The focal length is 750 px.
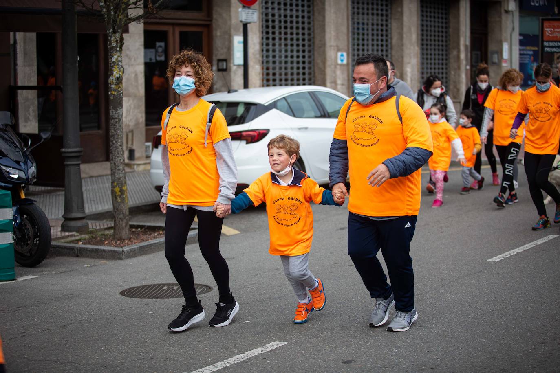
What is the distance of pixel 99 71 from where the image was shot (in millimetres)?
14109

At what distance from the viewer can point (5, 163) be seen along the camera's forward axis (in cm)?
728

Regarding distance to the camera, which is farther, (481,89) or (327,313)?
(481,89)

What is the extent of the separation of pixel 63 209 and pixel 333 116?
13.8 feet

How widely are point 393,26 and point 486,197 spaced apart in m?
10.5

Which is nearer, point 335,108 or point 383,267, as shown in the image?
point 383,267

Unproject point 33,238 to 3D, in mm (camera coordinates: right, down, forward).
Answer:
(-2421, 511, 7383)

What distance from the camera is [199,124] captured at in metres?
5.14

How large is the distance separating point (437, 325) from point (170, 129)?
2.31 meters

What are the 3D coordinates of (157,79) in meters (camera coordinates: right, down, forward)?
(-2.56, -2.23, 15.65)

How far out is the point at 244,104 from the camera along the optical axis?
10.3m

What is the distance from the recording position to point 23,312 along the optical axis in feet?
19.1

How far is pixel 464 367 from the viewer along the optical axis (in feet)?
14.5

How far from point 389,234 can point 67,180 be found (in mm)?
5063

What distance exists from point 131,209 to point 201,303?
4649 mm

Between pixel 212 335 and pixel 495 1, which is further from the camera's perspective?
pixel 495 1

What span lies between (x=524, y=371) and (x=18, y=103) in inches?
409

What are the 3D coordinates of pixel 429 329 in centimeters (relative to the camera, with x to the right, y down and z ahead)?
(103, 98, 516)

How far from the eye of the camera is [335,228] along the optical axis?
30.5ft

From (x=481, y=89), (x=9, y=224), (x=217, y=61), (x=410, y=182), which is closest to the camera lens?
(x=410, y=182)

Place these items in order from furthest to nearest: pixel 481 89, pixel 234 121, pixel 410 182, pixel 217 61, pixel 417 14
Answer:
pixel 417 14
pixel 217 61
pixel 481 89
pixel 234 121
pixel 410 182

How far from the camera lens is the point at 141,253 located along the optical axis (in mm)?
8031

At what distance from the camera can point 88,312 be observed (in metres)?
5.84
